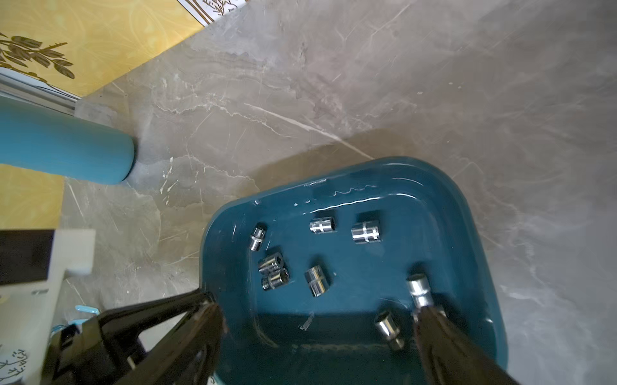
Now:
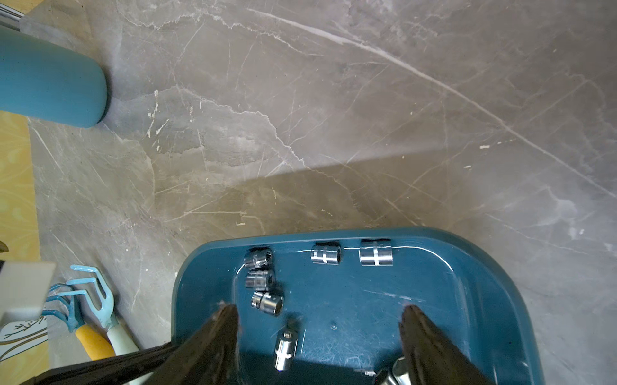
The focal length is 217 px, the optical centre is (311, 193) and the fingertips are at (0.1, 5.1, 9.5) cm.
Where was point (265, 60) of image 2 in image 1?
[255, 139]
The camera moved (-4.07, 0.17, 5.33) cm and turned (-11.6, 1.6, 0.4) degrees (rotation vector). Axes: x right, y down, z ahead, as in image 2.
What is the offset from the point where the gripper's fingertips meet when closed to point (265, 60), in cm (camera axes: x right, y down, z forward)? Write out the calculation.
Same point in image 1: (255, 139)
Lens distortion: small, but non-square pixels can throw off triangulation
Depth by eye ≈ 23.4 cm
Right of the camera ≈ -5.0 cm
Down from the camera ≈ -13.4 cm
From the fingertips = (right, down, depth) − fingertips = (-5.0, -13.4, 23.4) − (0.1, 5.1, 9.5) = (-5.1, -18.5, 13.9) cm
Between the fingers? no
